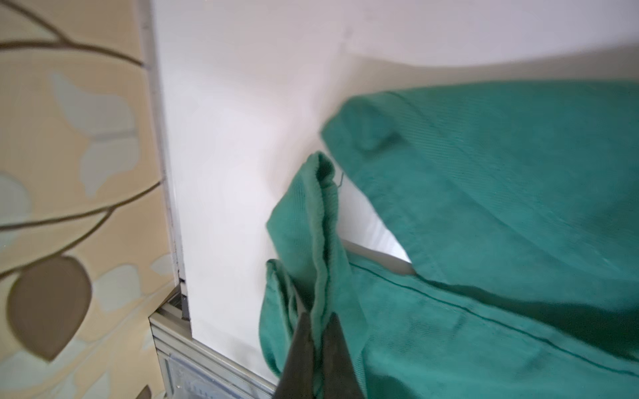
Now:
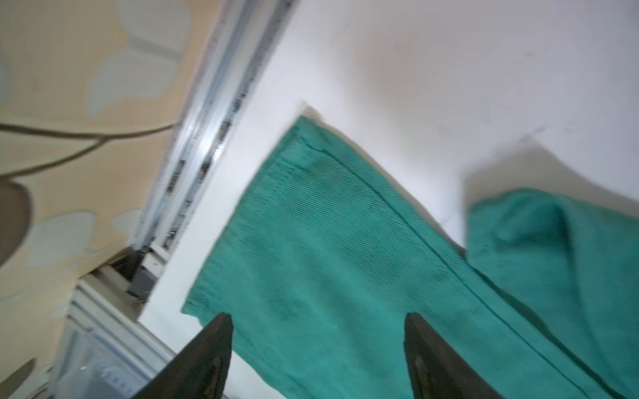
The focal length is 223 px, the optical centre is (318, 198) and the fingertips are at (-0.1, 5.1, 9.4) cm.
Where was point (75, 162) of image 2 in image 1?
[98, 231]
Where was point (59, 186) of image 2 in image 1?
[96, 251]
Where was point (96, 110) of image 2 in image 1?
[94, 191]
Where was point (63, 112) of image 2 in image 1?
[72, 200]
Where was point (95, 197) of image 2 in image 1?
[127, 252]
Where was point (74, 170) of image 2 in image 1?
[100, 236]
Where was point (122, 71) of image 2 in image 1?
[97, 158]
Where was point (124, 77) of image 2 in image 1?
[101, 162]
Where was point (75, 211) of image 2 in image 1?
[117, 266]
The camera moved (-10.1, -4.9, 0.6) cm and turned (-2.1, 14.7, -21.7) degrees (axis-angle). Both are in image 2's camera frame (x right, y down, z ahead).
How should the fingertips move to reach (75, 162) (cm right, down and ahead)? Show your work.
Match in image 1: (98, 231)
Lens distortion: small
Without the rotation = (98, 231) rotated by (2.1, -14.7, 21.7) degrees = (-51, 104)
Disparity in x = -51 - 75 = -126 px
Pixels from centre = -51 - 318 = -369 px
Depth = (focal length × move right - pixels from centre × move ahead) / disparity = (223 × (-10.1) - (-369) × 0.6) / (-126) = (-2252.3 - (-221.4)) / (-126) = -2030.9 / (-126) = 16.1 cm
Right of the camera = (x - centre x) × depth / focal length = (75 - 318) × 16.1 / 223 = -17.5 cm
Down from the camera = (y - centre y) × depth / focal length = (162 - 198) × 16.1 / 223 = -2.6 cm
From the fingertips = (right, down, depth) - fingertips = (-17.5, -2.6, 16.1) - (-0.1, 5.1, 9.4) = (-17.4, -7.7, 6.7) cm
Between the fingers? no
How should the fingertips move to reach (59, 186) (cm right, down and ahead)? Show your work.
Match in image 1: (96, 251)
Lens distortion: small
Without the rotation = (96, 251) rotated by (2.1, -14.7, 21.7) degrees = (-65, 128)
Disparity in x = -65 - 59 = -124 px
Pixels from centre = -65 - 318 = -383 px
Depth = (focal length × move right - pixels from centre × move ahead) / disparity = (223 × (-10.1) - (-383) × 0.6) / (-124) = (-2252.3 - (-229.8)) / (-124) = -2022.5 / (-124) = 16.3 cm
Right of the camera = (x - centre x) × depth / focal length = (59 - 318) × 16.3 / 223 = -18.9 cm
Down from the camera = (y - centre y) × depth / focal length = (186 - 198) × 16.3 / 223 = -0.9 cm
From the fingertips = (right, down, depth) - fingertips = (-18.9, -0.9, 16.3) - (-0.1, 5.1, 9.4) = (-18.8, -6.0, 6.9) cm
Between the fingers? no
